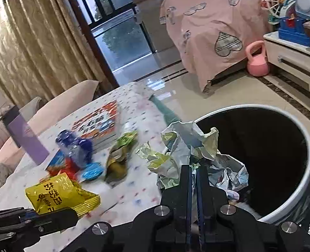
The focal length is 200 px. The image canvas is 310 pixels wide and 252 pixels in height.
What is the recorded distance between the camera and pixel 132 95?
0.64 m

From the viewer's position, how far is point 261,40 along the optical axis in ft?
3.97

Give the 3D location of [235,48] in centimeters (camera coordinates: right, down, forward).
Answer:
(56.6, -56.2, 127.9)

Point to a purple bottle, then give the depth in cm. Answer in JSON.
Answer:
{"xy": [25, 136], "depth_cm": 52.9}

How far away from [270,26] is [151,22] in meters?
2.66

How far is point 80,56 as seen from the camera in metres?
2.19

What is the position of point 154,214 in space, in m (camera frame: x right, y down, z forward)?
(-0.001, 0.037, 0.078)

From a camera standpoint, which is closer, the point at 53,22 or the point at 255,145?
the point at 255,145

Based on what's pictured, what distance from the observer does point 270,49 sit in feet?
3.64

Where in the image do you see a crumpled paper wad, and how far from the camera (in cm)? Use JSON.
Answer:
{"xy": [193, 153], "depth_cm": 13.0}

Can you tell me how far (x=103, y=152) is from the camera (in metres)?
0.44

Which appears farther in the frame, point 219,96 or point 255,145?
point 219,96

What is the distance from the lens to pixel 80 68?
226.8 centimetres

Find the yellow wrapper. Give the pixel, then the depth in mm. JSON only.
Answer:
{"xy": [61, 195], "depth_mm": 164}

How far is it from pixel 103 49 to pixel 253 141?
3848 mm

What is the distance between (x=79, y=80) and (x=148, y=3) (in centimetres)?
197.2

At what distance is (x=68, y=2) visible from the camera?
1.96 m

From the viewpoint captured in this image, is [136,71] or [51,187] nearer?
[51,187]

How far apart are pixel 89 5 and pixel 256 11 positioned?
3320 mm

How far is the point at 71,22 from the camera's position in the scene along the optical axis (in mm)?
1972
